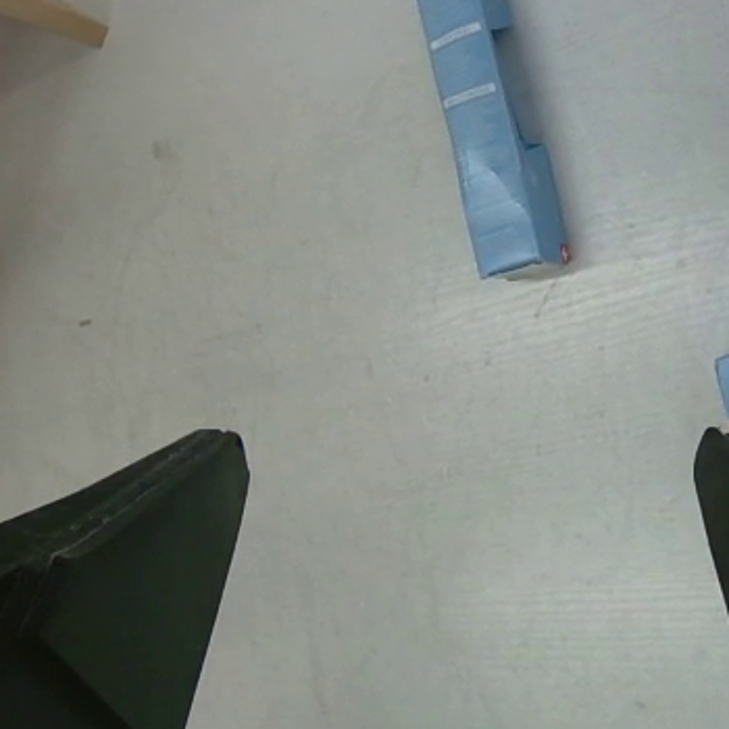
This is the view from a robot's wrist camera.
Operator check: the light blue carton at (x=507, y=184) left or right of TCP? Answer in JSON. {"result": "right"}
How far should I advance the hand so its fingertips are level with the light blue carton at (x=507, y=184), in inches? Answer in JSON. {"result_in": 8.3}
